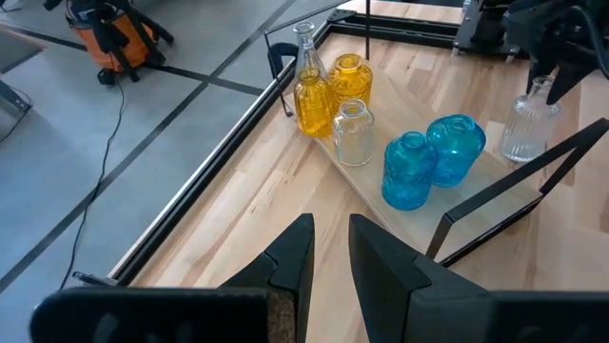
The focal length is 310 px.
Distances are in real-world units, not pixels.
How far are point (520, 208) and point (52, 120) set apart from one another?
282.4 centimetres

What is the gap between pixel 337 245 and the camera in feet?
1.48

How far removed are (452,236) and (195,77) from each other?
2.29 metres

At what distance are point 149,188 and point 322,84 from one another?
60.45 inches

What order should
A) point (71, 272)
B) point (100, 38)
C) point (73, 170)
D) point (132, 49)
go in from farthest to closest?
point (132, 49) → point (100, 38) → point (73, 170) → point (71, 272)

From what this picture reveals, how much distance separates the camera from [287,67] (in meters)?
0.71

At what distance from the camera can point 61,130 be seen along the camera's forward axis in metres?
2.14

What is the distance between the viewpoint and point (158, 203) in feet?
5.33

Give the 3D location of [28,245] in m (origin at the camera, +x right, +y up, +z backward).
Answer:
(-1.447, -0.370, -1.585)

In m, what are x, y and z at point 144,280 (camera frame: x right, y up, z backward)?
(-0.245, -0.160, -0.461)

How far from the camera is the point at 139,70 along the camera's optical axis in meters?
2.45

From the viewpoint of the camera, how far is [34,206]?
1.74 meters

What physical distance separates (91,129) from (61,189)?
0.50 m

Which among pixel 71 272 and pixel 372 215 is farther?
pixel 71 272

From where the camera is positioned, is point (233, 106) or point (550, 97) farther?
point (233, 106)

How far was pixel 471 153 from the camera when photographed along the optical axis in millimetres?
368

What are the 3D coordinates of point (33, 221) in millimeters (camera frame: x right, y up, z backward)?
(-1500, -261, -1677)

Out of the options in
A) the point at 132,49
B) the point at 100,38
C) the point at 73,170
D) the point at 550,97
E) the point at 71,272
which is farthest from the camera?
the point at 132,49

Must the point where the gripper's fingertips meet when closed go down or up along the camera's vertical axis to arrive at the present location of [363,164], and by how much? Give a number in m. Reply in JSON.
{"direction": "up", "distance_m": 0.034}

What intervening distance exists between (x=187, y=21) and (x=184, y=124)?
4.672ft

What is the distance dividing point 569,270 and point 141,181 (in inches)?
73.12

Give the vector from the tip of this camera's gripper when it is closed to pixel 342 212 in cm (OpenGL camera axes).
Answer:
(4.6, -4.2, -37.4)

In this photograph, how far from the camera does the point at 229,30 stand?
263.1 cm

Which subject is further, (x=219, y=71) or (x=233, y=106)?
(x=219, y=71)

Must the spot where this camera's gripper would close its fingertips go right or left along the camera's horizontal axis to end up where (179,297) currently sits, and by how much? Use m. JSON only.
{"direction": "left", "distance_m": 0.024}

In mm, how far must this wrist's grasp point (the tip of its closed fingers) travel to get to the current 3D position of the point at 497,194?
225

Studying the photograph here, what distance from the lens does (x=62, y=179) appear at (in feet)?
6.03
